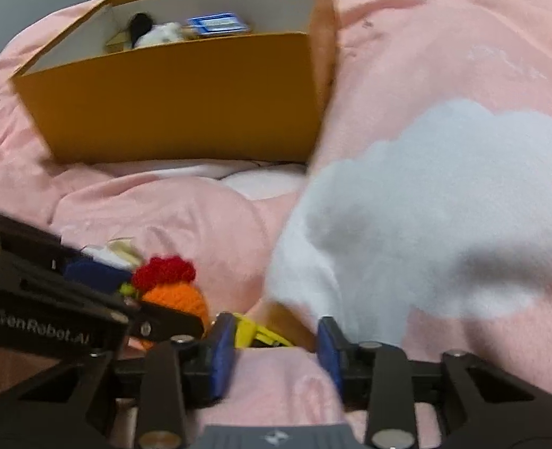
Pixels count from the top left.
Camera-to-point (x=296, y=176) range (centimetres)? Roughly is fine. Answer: 32
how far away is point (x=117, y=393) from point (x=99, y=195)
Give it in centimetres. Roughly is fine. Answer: 28
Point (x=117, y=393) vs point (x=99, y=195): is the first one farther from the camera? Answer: no
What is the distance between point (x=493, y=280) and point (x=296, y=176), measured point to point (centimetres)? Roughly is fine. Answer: 22
